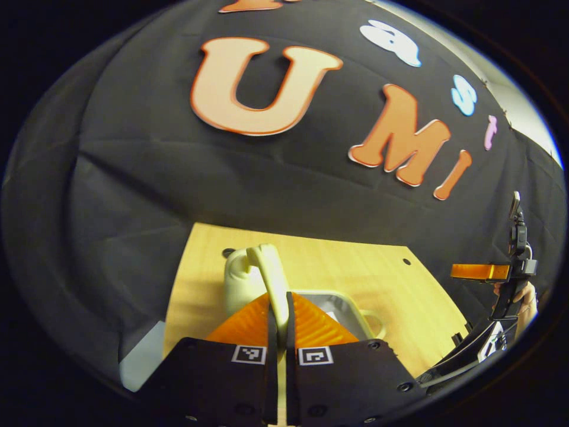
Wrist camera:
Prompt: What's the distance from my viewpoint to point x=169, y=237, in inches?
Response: Depth: 25.3 inches.

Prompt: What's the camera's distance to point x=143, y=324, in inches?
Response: 23.7 inches.

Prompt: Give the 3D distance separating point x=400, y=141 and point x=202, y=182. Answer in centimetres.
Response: Estimated: 63.3 centimetres.

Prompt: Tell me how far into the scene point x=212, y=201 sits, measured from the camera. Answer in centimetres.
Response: Somewhere near 57.9 centimetres.

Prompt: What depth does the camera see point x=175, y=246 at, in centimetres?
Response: It's 67.1 centimetres away.

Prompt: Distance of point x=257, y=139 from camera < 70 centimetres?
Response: yes

